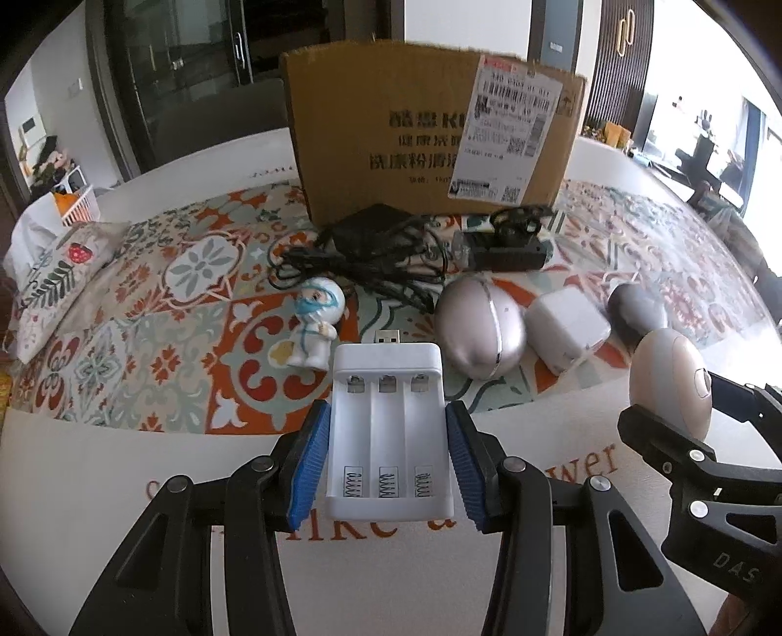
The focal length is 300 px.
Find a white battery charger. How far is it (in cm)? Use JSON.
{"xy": [388, 430], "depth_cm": 11.4}
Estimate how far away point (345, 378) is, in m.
0.126
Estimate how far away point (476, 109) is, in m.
0.166
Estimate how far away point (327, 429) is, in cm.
11.0
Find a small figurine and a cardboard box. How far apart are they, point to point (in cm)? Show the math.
Small figurine: pixel (315, 323), depth ≈ 15.5 cm
Cardboard box: pixel (429, 132), depth ≈ 18.2 cm
Offset across the image ≈ 15.6 cm
Depth offset = 18.2 − 15.5 = 2.7 cm
Total distance = √(offset across the image² + depth offset²) = √(15.6² + 2.7²) = 15.8 cm
